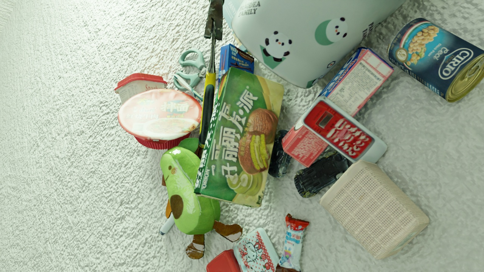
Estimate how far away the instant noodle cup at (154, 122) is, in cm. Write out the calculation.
Edge pixels: (117, 117), (201, 117)
Real size across the view ≈ 19.7 cm
Size in the image = 201 - 117 = 84 px
Focal length ≈ 350 px
Depth = focal length · real size / size in the image = 350 · 19.7 / 84 = 82.1 cm
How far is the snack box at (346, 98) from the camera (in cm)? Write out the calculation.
Edge pixels: (379, 56), (292, 158)
Real size across the view ≈ 21.9 cm
Size in the image = √((379 - 292)² + (158 - 56)²) = 134 px
Depth = focal length · real size / size in the image = 350 · 21.9 / 134 = 57.2 cm
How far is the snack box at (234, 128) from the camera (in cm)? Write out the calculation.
Edge pixels: (254, 74), (225, 201)
Real size across the view ≈ 24.1 cm
Size in the image = √((254 - 225)² + (201 - 74)²) = 130 px
Depth = focal length · real size / size in the image = 350 · 24.1 / 130 = 64.9 cm
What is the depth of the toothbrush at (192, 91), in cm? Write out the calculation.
Edge pixels: (173, 74), (215, 74)
Real size across the view ≈ 10.0 cm
Size in the image = 215 - 173 = 42 px
Depth = focal length · real size / size in the image = 350 · 10.0 / 42 = 83.3 cm
